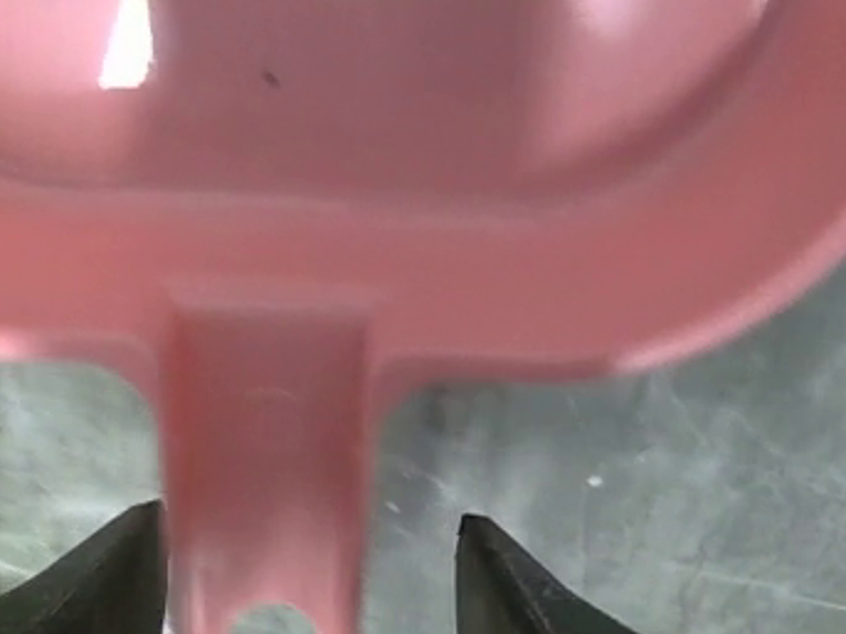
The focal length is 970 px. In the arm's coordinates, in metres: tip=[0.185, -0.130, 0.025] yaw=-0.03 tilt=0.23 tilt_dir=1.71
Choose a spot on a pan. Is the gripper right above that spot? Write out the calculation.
Pan: at (381, 43)
Spot straight below the gripper: (313, 532)
Offset right in the image ≈ 0.008 m
Offset up in the image ≈ 0.068 m
Image right, in the arm's axes = (cos(yaw), sin(yaw)) = (cos(-0.03), sin(-0.03)) = (1.000, -0.030)
Image up, in the arm's axes = (-sin(yaw), cos(yaw)) = (0.030, 1.000)
Move = offset right × image right + offset up × image up = 0.008 × (1.000, -0.030) + 0.068 × (0.030, 1.000) = (0.010, 0.068) m
Goal = tip + move = (0.185, -0.130) + (0.010, 0.068) = (0.195, -0.062) m
Distance to move = √(0.010² + 0.068²) = 0.069 m
Lined up (within 0.02 m)? 0.069 ≥ 0.02, so no
